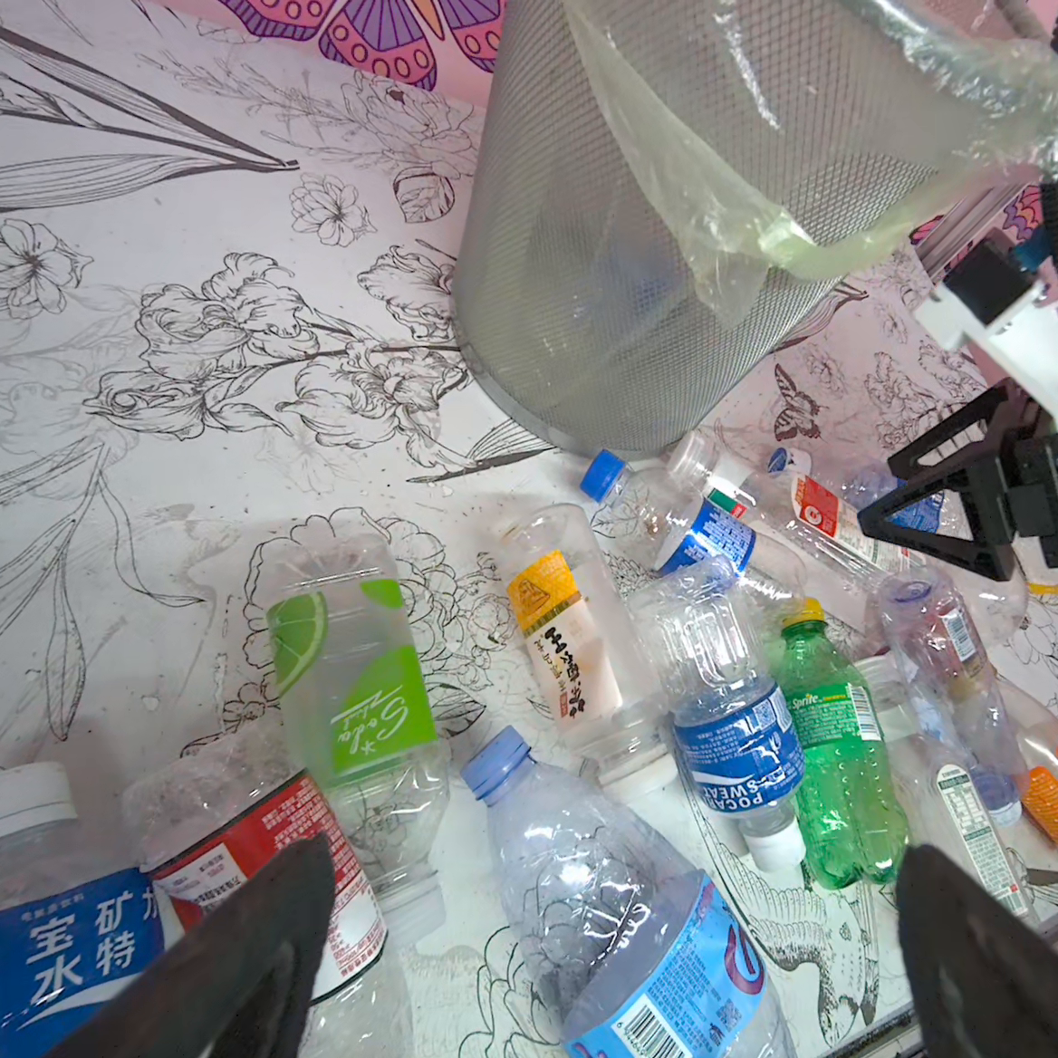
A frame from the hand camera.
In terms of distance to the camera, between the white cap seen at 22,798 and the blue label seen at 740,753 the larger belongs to the blue label.
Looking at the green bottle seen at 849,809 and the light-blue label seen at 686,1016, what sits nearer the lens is the light-blue label.
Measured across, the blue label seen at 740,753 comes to 0.060 meters.
